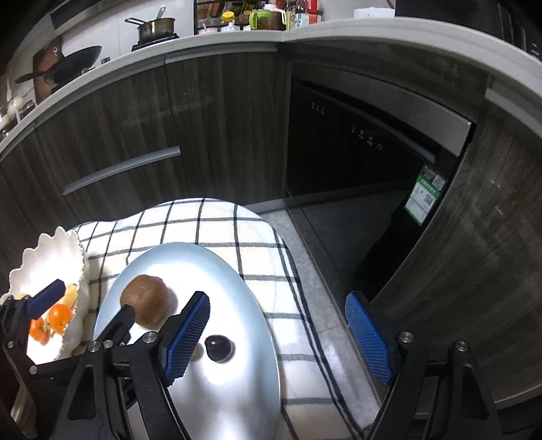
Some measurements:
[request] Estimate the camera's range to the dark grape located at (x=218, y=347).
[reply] ~18.1 cm
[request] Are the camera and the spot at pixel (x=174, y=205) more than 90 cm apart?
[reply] no
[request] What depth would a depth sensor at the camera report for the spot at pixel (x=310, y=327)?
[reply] ~23.3 cm
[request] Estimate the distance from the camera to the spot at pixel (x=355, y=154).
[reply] ~41.1 cm
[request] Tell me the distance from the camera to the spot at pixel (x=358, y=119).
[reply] ~36.5 cm
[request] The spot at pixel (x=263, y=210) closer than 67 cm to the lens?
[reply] no
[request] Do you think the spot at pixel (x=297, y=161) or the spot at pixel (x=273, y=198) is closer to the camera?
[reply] the spot at pixel (x=297, y=161)
